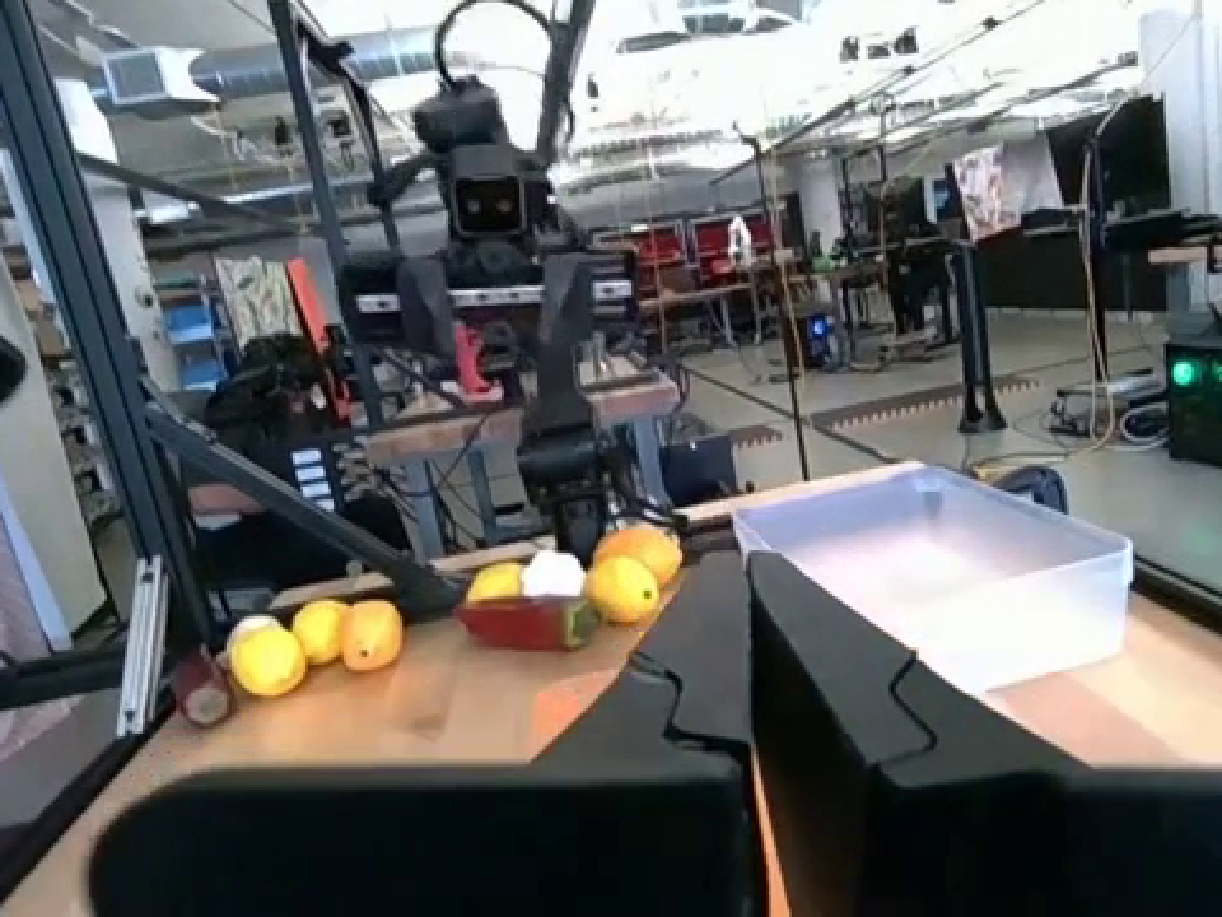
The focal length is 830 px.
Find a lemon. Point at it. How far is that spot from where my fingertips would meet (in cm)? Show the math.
Where the fingertips would meet: at (738, 598), depth ~ 10.9 cm
Lemon: at (622, 587), depth ~ 66.4 cm
Ahead = object depth - fingertip depth = 66.4 - 10.9 = 55.5 cm
Right of the fingertips ~ -3.9 cm
Down from the fingertips ~ 8.6 cm
Total distance = sqrt(ahead**2 + right**2 + down**2) = sqrt(55.5**2 + (-3.9)**2 + 8.6**2) = 56.3 cm
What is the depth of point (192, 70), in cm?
436.4
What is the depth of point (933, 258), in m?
5.077
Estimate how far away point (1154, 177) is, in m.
3.598
